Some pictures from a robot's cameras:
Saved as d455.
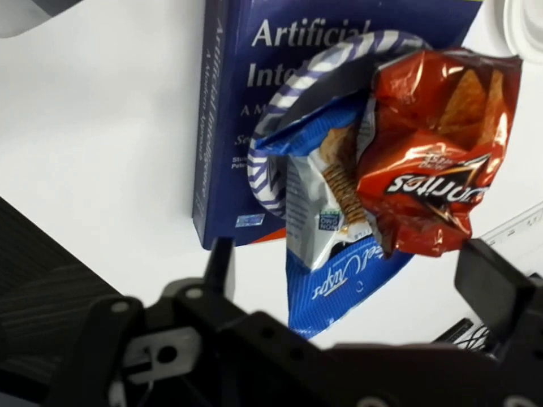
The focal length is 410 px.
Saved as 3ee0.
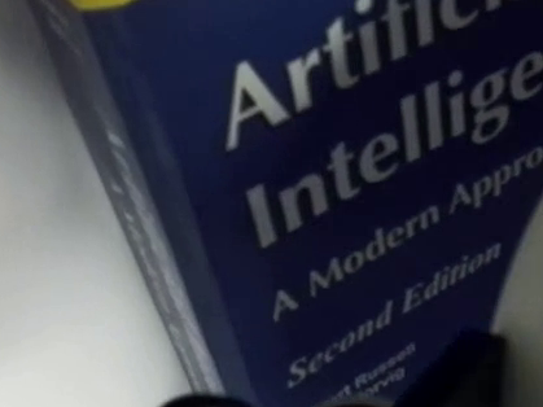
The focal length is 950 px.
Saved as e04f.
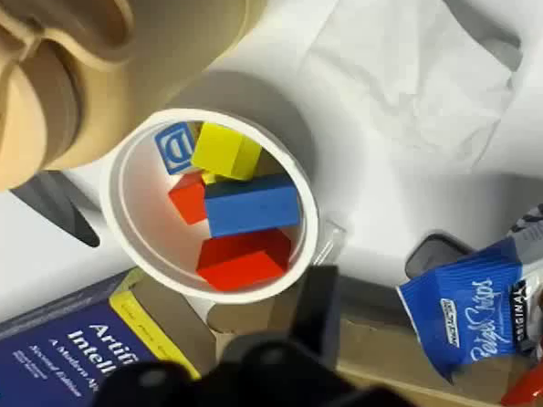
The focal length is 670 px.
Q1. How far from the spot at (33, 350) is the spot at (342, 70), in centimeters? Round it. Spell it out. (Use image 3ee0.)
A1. eleven centimetres

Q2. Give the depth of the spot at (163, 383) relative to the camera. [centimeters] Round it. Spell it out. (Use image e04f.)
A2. eleven centimetres

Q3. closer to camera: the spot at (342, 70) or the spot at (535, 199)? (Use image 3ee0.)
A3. the spot at (342, 70)

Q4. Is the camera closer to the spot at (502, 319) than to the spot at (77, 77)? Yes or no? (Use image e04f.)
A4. no

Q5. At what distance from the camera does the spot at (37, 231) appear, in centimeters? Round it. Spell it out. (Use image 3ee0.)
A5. twenty-two centimetres

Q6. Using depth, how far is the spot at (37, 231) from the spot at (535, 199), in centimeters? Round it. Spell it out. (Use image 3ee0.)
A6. twelve centimetres

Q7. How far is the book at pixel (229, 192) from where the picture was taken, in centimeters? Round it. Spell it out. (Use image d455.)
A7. thirty-two centimetres

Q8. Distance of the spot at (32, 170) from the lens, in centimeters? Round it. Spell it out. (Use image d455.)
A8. twenty-nine centimetres

